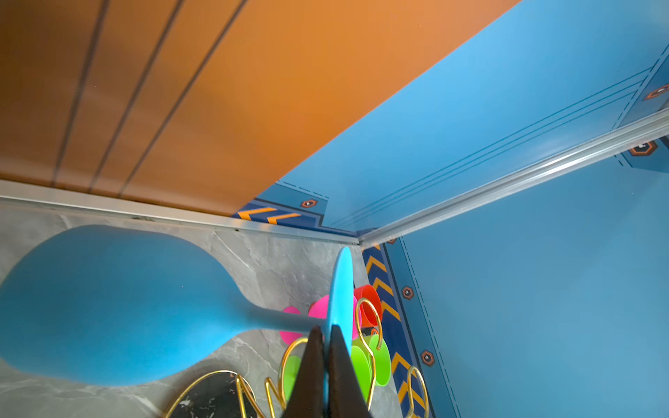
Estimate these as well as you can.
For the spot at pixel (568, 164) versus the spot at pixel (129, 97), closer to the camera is the spot at pixel (129, 97).
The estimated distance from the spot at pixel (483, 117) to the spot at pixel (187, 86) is 469 mm.
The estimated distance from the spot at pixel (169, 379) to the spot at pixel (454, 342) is 768 mm.
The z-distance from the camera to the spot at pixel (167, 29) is 203 mm.
